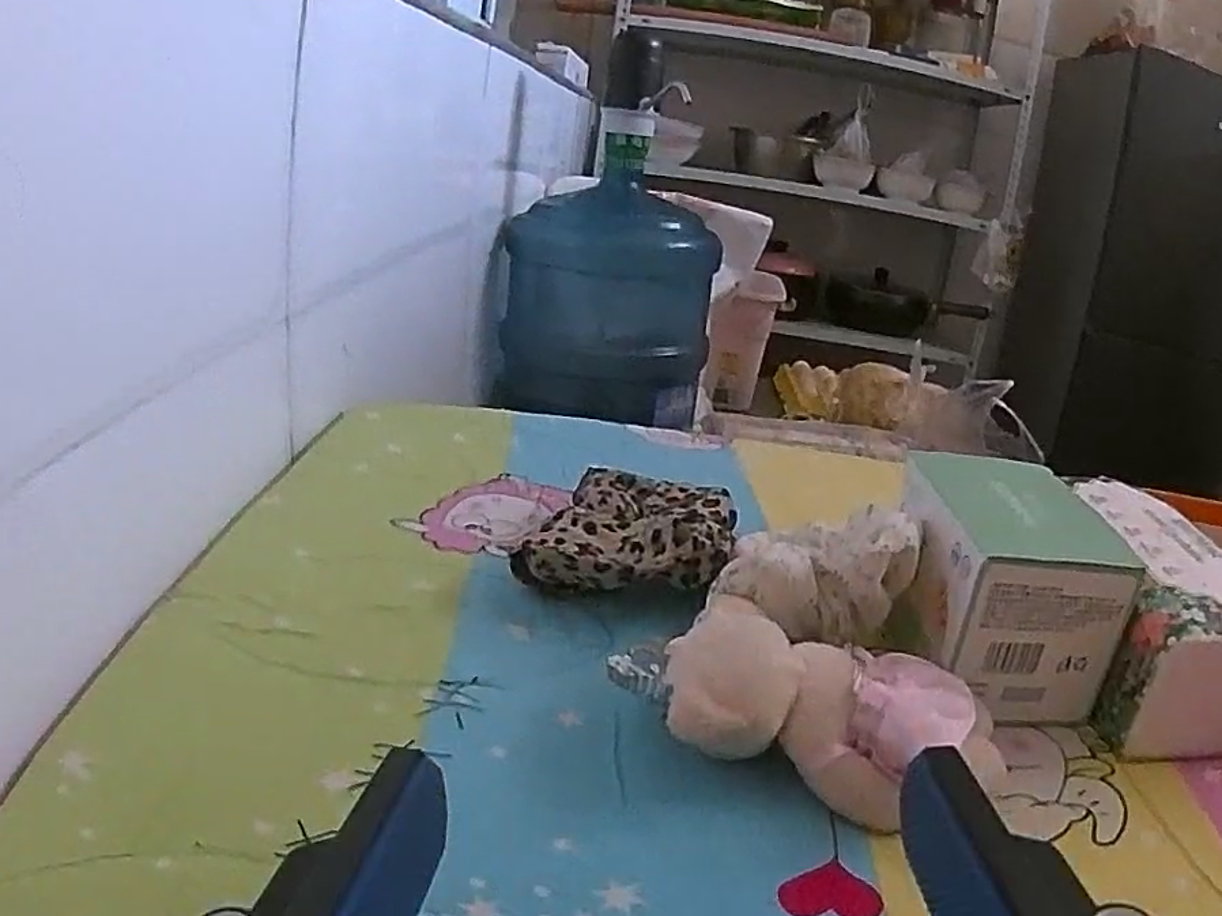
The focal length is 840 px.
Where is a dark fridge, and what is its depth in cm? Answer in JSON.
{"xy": [1151, 260], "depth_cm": 166.6}
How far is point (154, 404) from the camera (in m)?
0.268
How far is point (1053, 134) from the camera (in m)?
1.902
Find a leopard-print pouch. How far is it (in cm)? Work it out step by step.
Location: (628, 532)
Endpoints: (534, 530), (736, 530)
Apparent span = 736 - 534 = 202 px
Real span ~ 7.9 cm
Distance = focal length * real span / apparent span = 840 * 7.9 / 202 = 32.9 cm
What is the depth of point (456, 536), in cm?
34.7
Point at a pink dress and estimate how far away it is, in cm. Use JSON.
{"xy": [915, 707], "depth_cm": 22.5}
